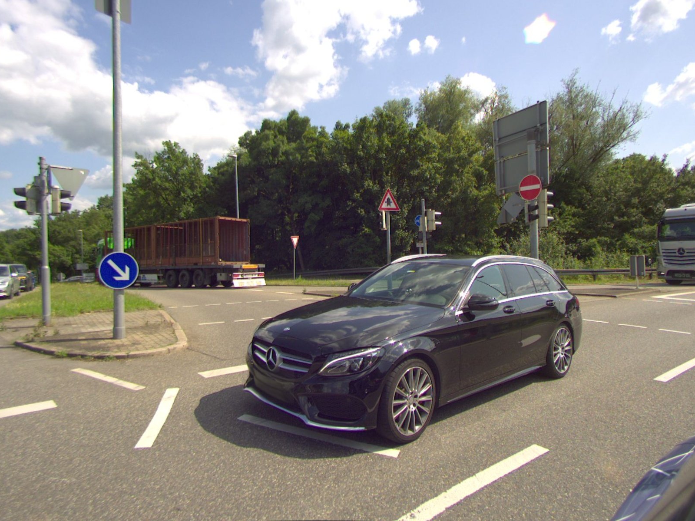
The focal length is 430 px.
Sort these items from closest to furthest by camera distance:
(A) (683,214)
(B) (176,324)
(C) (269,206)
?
(B) (176,324)
(A) (683,214)
(C) (269,206)

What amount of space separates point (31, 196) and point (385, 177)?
78.5 feet

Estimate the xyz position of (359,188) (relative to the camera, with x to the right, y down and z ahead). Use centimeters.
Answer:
(81, -481, 2999)

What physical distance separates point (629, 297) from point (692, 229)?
36.1 feet

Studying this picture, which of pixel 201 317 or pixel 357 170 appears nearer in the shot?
pixel 201 317

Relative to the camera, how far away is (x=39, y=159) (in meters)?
8.79

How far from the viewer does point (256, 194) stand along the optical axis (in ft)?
107

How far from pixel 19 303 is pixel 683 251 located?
27.5 m

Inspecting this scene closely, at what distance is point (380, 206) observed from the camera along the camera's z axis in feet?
47.6

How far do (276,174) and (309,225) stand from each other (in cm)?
431

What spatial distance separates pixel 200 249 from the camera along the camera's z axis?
78.0 feet

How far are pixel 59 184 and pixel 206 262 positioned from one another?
1459 centimetres

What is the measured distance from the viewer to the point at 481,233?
30195 mm

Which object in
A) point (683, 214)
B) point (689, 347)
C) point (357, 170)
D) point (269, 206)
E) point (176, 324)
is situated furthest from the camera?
point (269, 206)

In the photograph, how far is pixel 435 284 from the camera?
5.57 meters

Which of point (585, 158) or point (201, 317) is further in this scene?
point (585, 158)

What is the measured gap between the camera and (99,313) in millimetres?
11149

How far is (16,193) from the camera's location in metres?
8.46

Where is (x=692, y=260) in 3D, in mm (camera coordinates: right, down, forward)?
(16156, 12, 21415)

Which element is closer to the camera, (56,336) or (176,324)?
(56,336)

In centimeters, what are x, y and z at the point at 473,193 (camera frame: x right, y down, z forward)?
(842, -434, 2964)

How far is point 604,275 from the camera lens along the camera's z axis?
2536 cm

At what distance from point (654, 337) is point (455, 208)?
23227 millimetres
